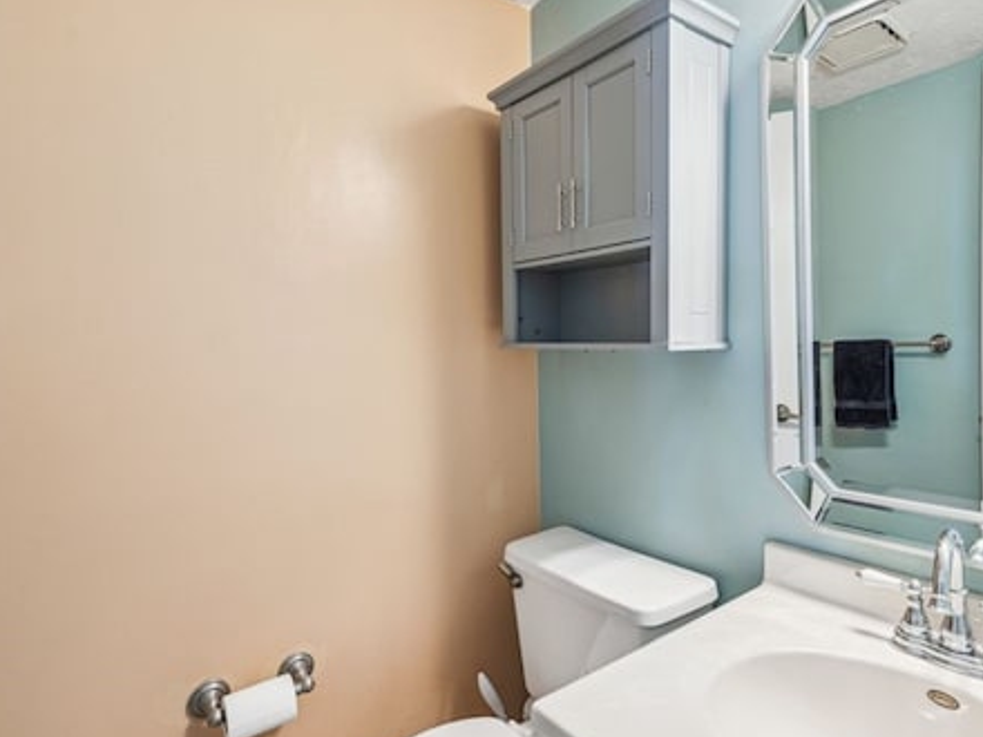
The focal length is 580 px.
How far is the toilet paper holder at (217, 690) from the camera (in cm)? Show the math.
Opposite edges: (185, 711), (314, 670)
Actual size ≈ 26.0 cm
Apparent size = sqrt((314 - 185)^2 + (711 - 670)^2) = 135 px
Depth = focal length * actual size / apparent size = 580 * 26.0 / 135 = 111.7 cm
